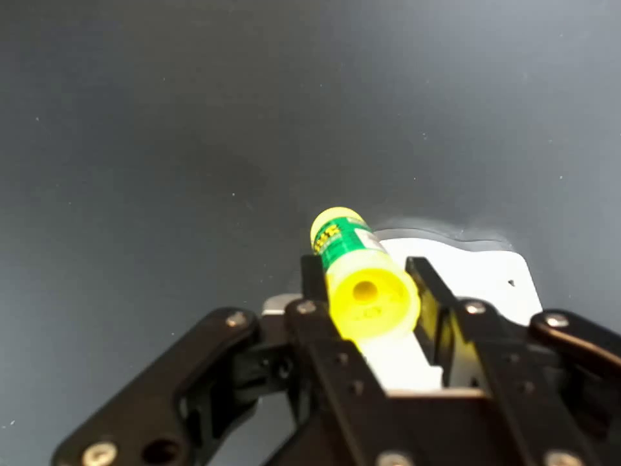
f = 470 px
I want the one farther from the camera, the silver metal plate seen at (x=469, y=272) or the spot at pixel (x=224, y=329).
the silver metal plate seen at (x=469, y=272)

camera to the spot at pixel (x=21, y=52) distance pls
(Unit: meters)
0.282 meters

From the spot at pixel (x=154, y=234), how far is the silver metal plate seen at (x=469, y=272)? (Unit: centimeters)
21.4 centimeters

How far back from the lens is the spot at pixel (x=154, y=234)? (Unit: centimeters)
32.5 centimeters

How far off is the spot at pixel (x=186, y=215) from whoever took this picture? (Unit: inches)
12.6 inches

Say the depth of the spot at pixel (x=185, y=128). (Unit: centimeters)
30.0 centimeters

